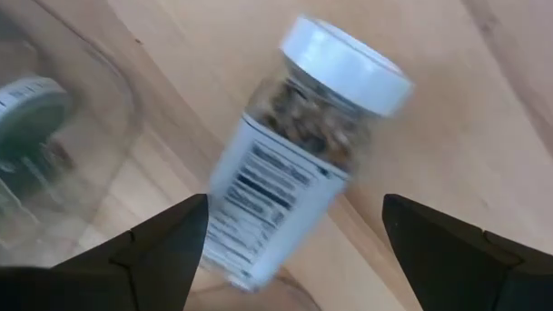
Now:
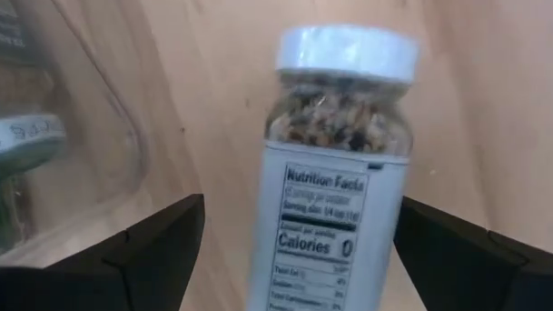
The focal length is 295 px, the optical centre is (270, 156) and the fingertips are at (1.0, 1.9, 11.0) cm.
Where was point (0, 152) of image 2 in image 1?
[10, 108]
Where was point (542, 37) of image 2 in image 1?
out of view
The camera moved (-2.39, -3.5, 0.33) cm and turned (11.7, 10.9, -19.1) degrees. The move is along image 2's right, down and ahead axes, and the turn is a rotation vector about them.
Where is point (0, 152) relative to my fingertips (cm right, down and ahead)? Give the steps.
Same point in image 1: (10, 108)
Lens distortion: small
Corrected for the turn = (10, 108) rotated by (-11.7, -10.9, 19.1) degrees = (-66, 59)
Disparity in y = 59 − 152 = -93 px
Pixels from centre = 59 − 156 = -97 px
Depth = (focal length × move down − pixels from centre × move ahead) / disparity = (295 × (-3.5) − (-97) × 0.33) / (-93) = (-1032.5 − (-32.01)) / (-93) = -1000.49 / (-93) = 10.8 cm
Right of the camera = (x − centre x) × depth / focal length = (0 − 270) × 10.8 / 295 = -9.9 cm
Down from the camera = (y − centre y) × depth / focal length = (152 − 156) × 10.8 / 295 = -0.1 cm
Offset = (right, down, depth) − fingertips = (-9.9, -0.1, 10.8) − (1.0, 1.9, 11.0) = (-10.9, -2.0, -0.2) cm
If I closed now, would that point be between the fingertips? no
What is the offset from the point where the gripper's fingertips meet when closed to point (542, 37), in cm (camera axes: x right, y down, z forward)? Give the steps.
Same point in image 1: out of view, so can't triangulate
Depth by eye ≈ 10.7 cm
Right of the camera = (x − centre x) × depth / focal length = (542 − 270) × 10.7 / 295 = 9.9 cm
Down from the camera = (y − centre y) × depth / focal length = (37 − 156) × 10.7 / 295 = -4.3 cm
Offset = (right, down, depth) − fingertips = (9.9, -4.3, 10.7) − (1.0, 1.9, 11.0) = (8.9, -6.2, -0.3) cm
If I closed now, would that point be between the fingertips? no
